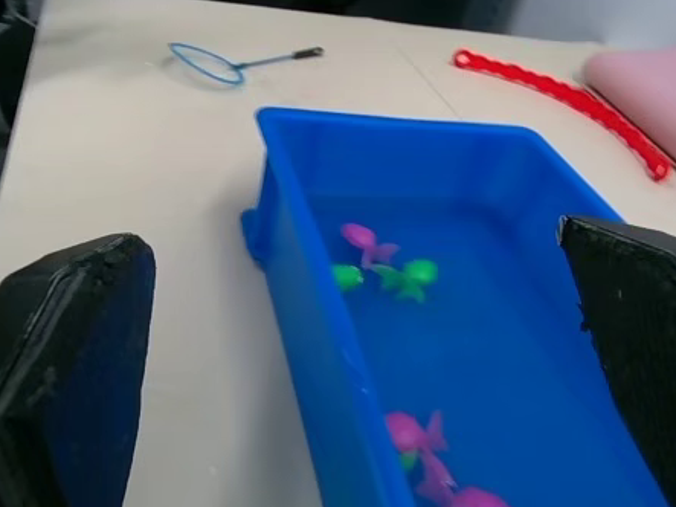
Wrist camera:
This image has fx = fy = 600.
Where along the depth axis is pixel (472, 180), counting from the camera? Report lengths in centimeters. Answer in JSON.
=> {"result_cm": 39.8}
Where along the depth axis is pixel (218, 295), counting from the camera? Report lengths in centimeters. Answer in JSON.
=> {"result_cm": 33.7}
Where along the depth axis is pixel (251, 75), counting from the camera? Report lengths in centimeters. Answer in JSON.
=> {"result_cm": 55.9}
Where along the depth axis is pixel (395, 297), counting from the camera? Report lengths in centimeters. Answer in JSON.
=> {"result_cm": 34.7}
